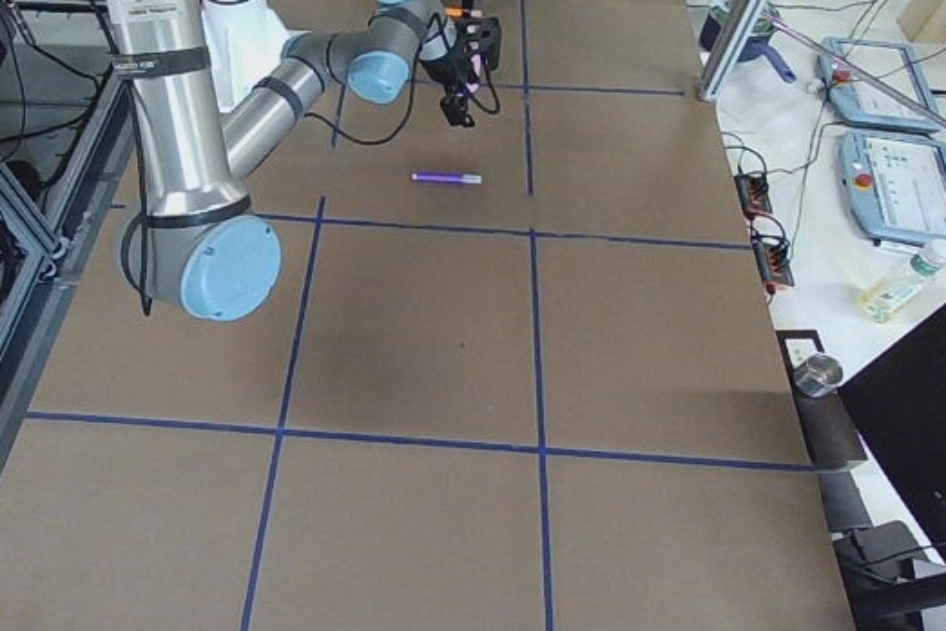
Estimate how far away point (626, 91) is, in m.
1.457
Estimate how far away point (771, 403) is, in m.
1.054
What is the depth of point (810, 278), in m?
1.305
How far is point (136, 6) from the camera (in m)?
0.616
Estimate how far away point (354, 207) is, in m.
1.271
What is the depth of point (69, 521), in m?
0.952
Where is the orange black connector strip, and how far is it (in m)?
(772, 254), 1.289 m
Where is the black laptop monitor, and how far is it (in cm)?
(919, 407), 85.6 cm
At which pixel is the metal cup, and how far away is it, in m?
(816, 374), 1.094 m
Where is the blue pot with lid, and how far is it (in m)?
(758, 46), 1.603 m
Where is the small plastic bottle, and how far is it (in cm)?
(881, 300), 121.1 cm
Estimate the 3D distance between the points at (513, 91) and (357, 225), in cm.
48.7
